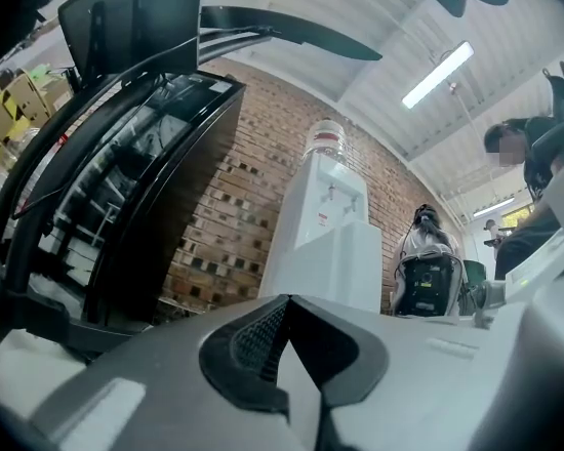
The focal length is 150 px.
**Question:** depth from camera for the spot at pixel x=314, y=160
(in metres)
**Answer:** Approximately 0.544 m

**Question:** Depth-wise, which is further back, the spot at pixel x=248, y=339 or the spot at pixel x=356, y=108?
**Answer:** The spot at pixel x=356, y=108

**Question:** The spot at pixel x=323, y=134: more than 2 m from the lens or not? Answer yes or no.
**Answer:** No

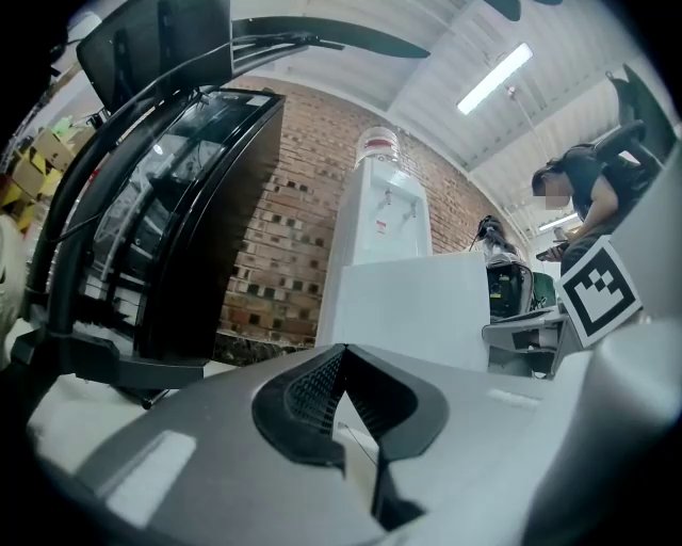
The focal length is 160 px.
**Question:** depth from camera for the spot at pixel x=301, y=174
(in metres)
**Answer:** Approximately 0.835 m

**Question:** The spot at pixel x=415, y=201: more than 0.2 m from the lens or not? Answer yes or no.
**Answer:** Yes

